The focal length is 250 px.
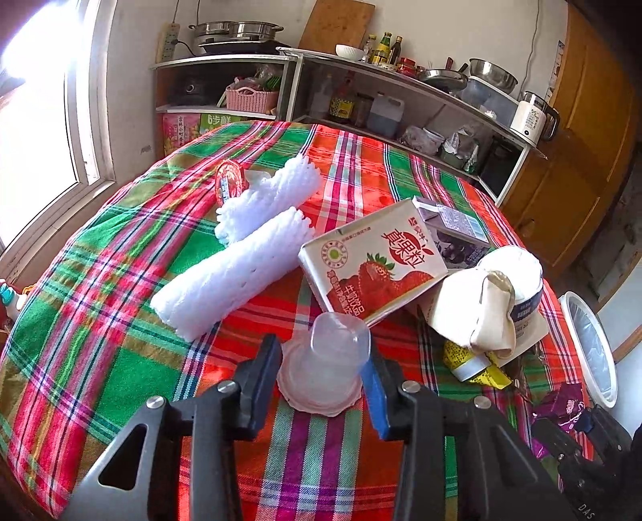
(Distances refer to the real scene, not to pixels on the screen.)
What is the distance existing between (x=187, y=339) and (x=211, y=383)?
2.5 centimetres

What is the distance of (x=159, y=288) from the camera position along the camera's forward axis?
0.136 meters

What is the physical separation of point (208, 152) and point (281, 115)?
72.8 cm

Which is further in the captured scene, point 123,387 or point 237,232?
point 237,232

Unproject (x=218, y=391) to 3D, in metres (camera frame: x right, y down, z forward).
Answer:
(-0.034, 0.039, 0.073)

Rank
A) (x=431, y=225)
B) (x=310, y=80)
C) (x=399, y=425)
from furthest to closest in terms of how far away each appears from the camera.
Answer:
1. (x=310, y=80)
2. (x=431, y=225)
3. (x=399, y=425)

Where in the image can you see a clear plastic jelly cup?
[325, 365]

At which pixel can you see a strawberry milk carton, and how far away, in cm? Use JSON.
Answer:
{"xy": [373, 261], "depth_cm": 12.4}

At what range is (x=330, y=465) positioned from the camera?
9.1 cm

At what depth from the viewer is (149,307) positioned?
0.409ft

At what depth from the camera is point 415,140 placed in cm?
102.2

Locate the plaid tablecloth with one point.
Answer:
(100,341)

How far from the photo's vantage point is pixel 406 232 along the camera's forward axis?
12.8 centimetres

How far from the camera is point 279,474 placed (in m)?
0.084

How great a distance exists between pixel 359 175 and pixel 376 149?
0.130m

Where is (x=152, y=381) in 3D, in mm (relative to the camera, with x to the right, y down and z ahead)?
(-84, 54, 97)

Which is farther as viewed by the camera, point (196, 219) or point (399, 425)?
point (196, 219)

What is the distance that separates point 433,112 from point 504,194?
1.951 feet

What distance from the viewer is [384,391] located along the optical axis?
76 millimetres

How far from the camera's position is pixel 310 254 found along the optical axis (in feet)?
0.391
